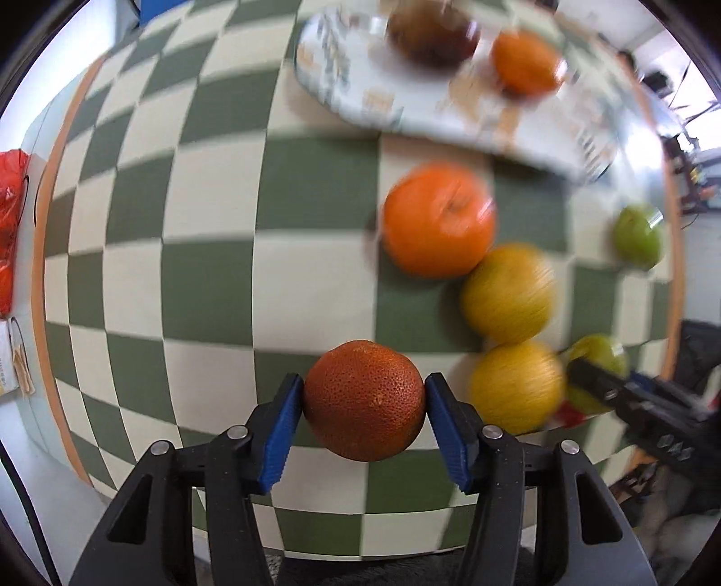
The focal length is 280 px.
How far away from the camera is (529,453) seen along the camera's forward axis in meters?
0.068

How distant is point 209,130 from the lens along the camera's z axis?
0.507 feet

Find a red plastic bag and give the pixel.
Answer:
(11, 216)

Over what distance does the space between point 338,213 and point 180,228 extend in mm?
116

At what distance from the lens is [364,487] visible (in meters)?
0.184

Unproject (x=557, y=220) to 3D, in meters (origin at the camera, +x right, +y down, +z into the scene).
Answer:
(0.152, -0.066, 0.168)

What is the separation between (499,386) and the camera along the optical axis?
0.133 m

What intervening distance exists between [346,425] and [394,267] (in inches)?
3.96

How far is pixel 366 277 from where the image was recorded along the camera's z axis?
6.65 inches

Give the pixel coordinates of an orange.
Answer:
(525, 61)

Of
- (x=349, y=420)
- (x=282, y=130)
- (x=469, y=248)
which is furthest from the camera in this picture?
(x=282, y=130)

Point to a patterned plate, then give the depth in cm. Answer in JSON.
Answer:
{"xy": [360, 97], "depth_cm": 14.7}

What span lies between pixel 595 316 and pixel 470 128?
0.185 m

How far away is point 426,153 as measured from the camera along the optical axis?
16.2cm

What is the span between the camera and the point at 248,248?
16.5 centimetres

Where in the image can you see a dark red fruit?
[432,35]

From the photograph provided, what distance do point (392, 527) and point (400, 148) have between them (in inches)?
12.03

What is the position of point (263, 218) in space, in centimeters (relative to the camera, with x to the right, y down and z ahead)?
(-6.4, -5.6, 16.3)

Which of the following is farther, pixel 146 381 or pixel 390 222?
pixel 146 381

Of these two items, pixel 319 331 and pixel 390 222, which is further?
pixel 319 331

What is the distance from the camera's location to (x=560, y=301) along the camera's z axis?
0.572 ft
